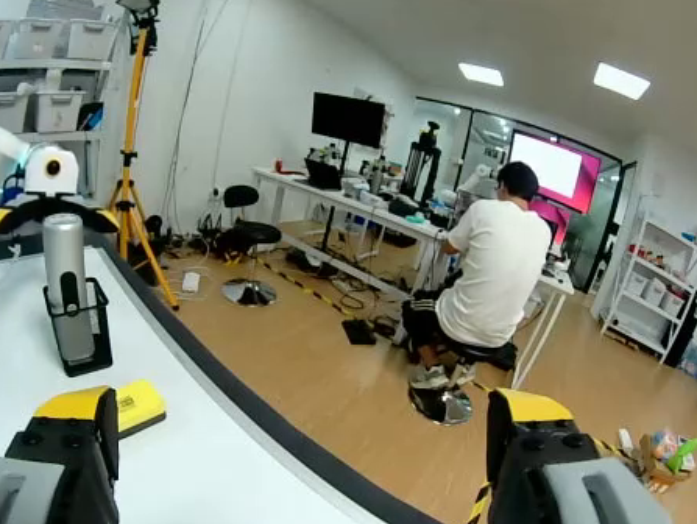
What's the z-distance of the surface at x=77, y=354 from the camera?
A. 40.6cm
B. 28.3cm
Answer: B. 28.3cm
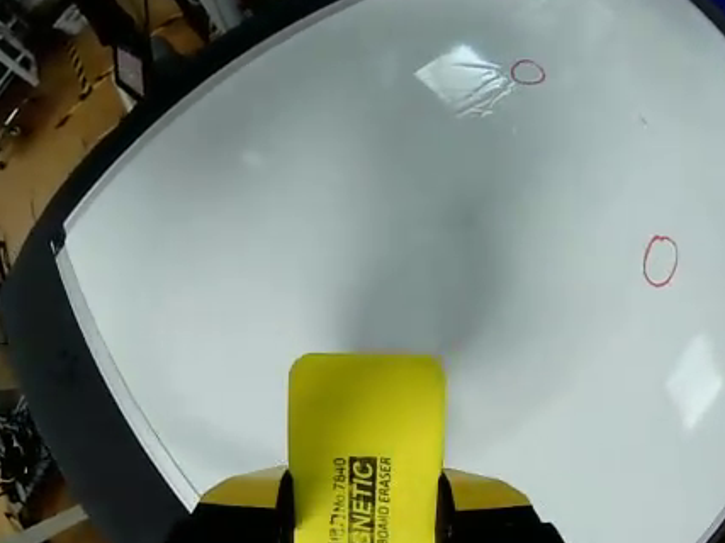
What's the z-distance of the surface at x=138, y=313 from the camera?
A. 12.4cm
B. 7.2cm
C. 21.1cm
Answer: C. 21.1cm
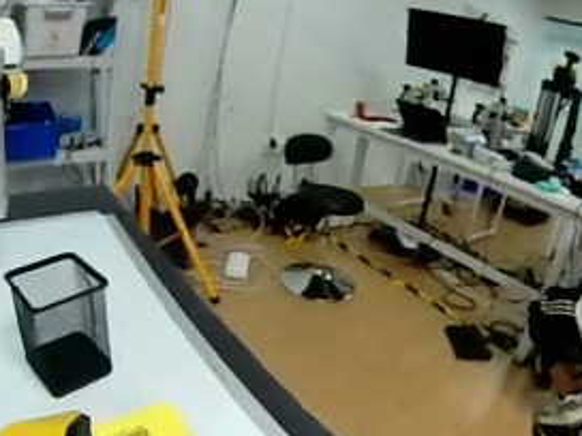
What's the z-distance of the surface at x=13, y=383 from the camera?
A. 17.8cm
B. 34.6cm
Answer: B. 34.6cm
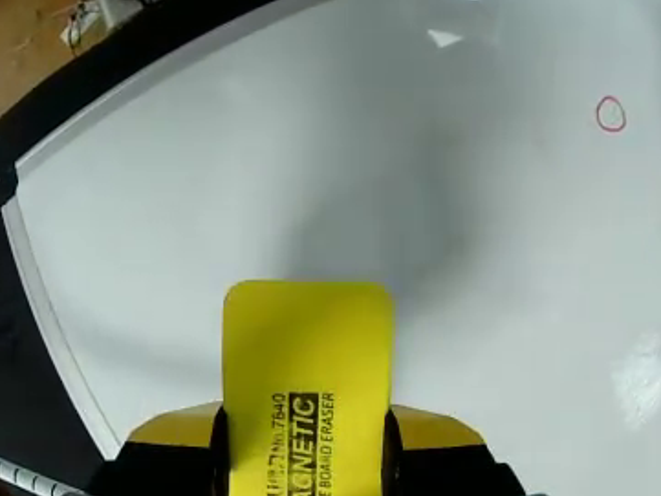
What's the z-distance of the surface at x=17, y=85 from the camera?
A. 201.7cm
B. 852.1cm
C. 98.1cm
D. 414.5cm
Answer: C. 98.1cm
